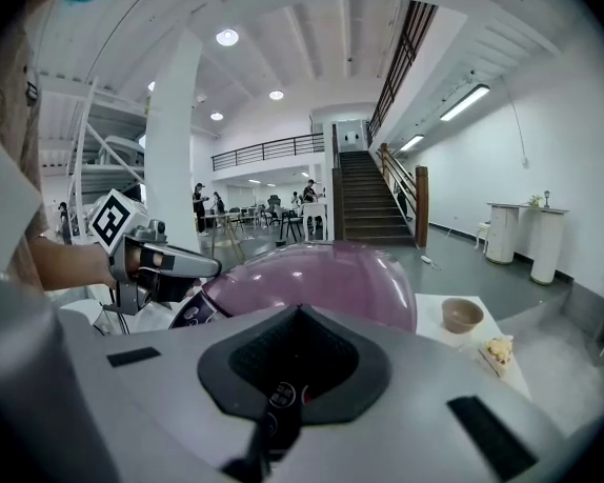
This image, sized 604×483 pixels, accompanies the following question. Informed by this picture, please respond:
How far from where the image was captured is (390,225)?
2721mm

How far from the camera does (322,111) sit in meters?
5.605

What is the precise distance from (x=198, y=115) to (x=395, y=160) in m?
8.036

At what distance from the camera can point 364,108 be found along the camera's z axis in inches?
205.04

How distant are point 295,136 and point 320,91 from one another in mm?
2325

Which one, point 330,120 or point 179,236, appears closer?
point 179,236

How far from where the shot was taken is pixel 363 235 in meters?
2.761

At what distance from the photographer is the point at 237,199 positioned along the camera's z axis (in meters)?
7.491

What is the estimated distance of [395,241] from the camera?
252.4 centimetres

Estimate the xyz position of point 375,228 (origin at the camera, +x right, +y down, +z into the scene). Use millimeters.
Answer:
(1357, -221, 2784)

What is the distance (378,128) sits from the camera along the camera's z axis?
13.199 feet

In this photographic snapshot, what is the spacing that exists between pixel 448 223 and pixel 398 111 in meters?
2.705

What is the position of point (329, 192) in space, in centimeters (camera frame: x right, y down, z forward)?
(44.6, -78.7, 243.1)

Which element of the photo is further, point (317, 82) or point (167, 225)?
point (317, 82)

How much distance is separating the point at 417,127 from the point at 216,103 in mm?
7601

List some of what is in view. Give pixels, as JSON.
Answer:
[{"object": "lid", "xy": [324, 276]}]

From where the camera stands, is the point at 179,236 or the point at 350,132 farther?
the point at 350,132

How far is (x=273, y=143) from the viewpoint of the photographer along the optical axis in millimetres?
6218
